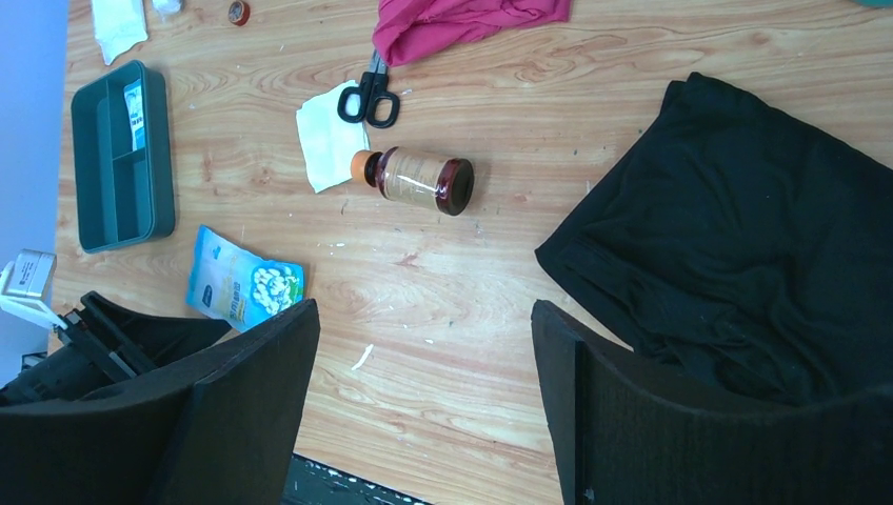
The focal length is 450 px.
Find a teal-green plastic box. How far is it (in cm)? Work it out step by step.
Position in the image: (122, 174)
Opposite edges: (115, 70), (128, 244)
Apparent span = √((128 - 115)² + (244 - 70)²) = 174 px
True span ≈ 21.7 cm
Depth = focal length × true span / apparent span = 450 × 21.7 / 174 = 56.1 cm
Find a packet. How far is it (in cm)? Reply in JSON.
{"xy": [246, 286], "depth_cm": 46.0}
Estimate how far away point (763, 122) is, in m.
0.260
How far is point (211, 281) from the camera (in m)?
0.496
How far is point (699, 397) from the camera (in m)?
0.070
